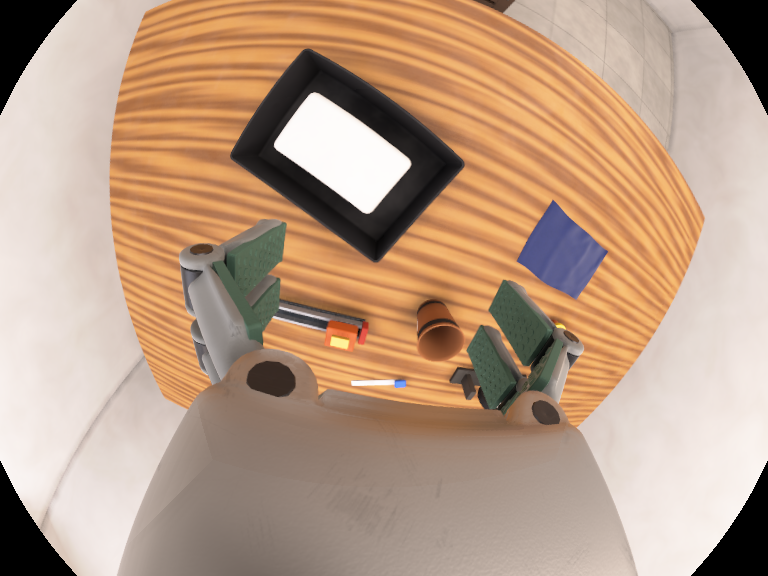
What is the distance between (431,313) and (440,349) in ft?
0.231

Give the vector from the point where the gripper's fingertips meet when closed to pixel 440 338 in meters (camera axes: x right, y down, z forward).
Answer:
(0.102, 0.090, 0.325)

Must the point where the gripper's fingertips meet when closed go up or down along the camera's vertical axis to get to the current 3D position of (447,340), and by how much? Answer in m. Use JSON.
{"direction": "down", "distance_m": 0.091}

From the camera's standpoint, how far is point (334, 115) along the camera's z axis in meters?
0.248

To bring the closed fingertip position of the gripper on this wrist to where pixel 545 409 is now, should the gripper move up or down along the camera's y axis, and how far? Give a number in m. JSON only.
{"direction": "down", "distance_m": 0.024}

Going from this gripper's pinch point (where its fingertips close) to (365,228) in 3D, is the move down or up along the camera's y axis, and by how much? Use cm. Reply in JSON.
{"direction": "up", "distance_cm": 10.0}

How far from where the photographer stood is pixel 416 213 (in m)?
0.318

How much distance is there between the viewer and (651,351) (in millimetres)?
929

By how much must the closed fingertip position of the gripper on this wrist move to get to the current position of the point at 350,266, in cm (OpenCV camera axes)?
(-6.1, -4.1, 31.2)

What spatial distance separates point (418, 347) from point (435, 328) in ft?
0.303

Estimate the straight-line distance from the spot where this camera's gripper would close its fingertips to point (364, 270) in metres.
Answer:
0.319

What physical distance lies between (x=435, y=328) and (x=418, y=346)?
0.093 metres

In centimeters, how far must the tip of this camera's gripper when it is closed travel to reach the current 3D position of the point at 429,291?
34.5

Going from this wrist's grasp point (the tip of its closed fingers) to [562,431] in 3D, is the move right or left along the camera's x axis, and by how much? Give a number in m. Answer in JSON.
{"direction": "right", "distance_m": 0.034}

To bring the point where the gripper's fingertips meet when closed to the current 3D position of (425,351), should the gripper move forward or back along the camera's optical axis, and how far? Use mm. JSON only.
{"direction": "forward", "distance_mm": 292}

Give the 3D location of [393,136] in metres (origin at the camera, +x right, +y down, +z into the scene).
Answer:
(0.014, -0.228, 0.335)

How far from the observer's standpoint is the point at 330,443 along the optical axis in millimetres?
28

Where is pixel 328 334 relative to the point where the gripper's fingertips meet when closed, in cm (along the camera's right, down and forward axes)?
(-9.9, 7.8, 30.3)

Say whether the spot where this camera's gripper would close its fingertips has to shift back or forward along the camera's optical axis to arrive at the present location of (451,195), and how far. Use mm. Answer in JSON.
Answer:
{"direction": "forward", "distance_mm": 253}

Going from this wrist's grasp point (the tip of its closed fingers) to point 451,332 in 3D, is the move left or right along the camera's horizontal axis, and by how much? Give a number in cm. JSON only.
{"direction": "right", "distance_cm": 12.0}
